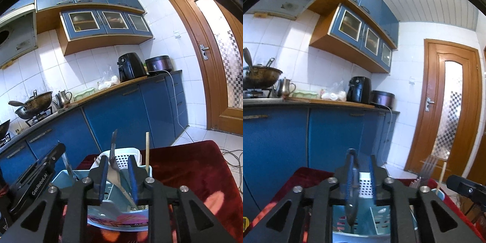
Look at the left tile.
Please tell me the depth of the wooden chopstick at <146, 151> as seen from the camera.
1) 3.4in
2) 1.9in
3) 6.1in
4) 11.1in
3
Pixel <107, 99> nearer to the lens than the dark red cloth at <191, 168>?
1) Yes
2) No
2
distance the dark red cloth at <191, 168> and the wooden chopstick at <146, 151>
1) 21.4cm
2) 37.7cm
1
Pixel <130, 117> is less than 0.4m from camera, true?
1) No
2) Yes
1
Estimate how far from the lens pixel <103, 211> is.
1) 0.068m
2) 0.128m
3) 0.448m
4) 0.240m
2
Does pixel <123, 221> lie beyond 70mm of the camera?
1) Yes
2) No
1
